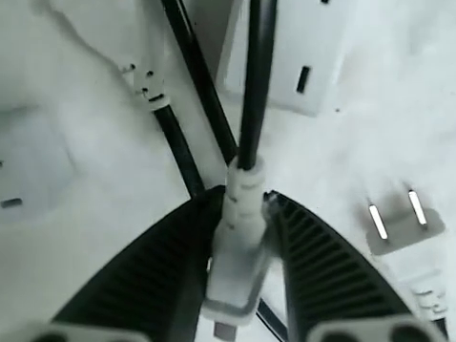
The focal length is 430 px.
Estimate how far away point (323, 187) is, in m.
0.141
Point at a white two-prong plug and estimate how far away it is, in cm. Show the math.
Pixel: (104, 9)
Edge pixels: (71, 25), (143, 8)
Apparent size = √((143 − 71)² + (25 − 8)²) = 74 px
Actual size ≈ 2.0 cm
Distance = focal length × actual size / apparent size = 430 × 2.0 / 74 = 11.6 cm
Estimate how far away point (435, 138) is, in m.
0.135
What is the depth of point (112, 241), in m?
0.149
